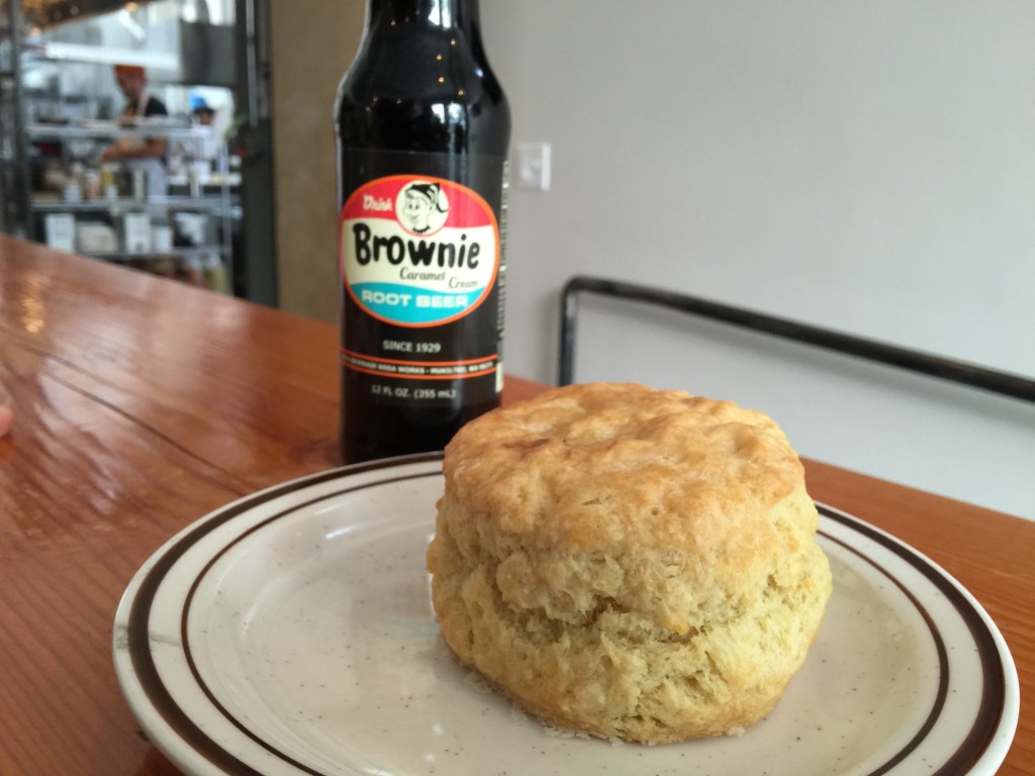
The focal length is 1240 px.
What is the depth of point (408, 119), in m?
0.384
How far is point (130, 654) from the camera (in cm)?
27.9
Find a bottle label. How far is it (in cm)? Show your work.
Location: (421, 279)
Edges: (419, 154), (426, 407)
Size in the image = sqrt((426 - 419)^2 + (407 - 154)^2) = 253 px
Physical size: about 8.0 cm
Depth = focal length * physical size / size in the image = 1240 * 8.0 / 253 = 39.2 cm
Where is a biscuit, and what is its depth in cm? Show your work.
Location: (630, 561)
Edges: (440, 505), (822, 616)
Size in the image = sqrt((822 - 440)^2 + (616 - 505)^2) = 398 px
Physical size: about 9.5 cm
Depth = focal length * physical size / size in the image = 1240 * 9.5 / 398 = 29.6 cm
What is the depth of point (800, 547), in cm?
30.7
